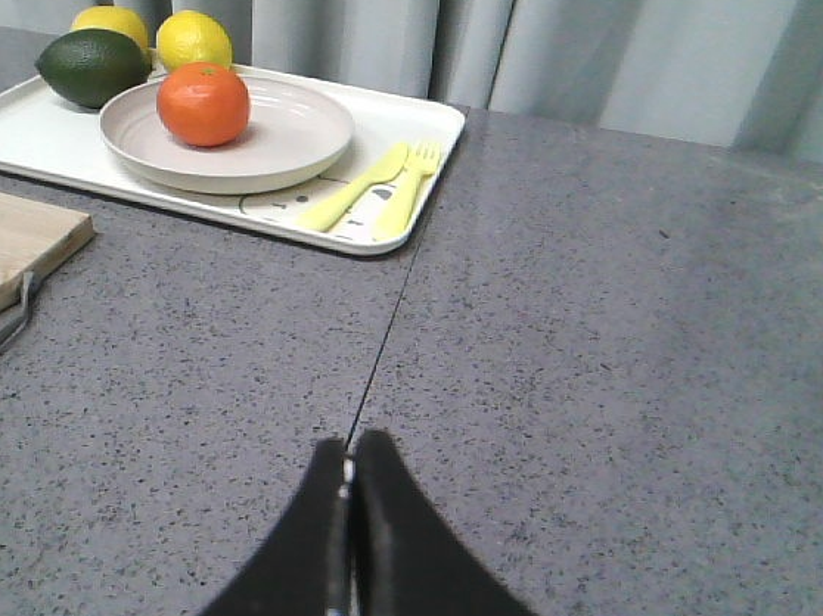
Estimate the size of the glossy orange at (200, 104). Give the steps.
Real size ≈ 7.1 cm
Edges: (157, 104), (249, 104)
Size in pixels = 249 - 157 = 92 px
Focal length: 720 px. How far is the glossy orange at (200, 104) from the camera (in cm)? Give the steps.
Depth = focal length × real size / size in pixels = 720 × 7.1 / 92 = 55.6 cm
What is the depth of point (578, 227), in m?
0.539
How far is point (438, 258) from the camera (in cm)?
49.0
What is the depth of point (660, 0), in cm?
65.7
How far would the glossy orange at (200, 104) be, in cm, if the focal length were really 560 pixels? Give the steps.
Depth = focal length × real size / size in pixels = 560 × 7.1 / 92 = 43.2 cm
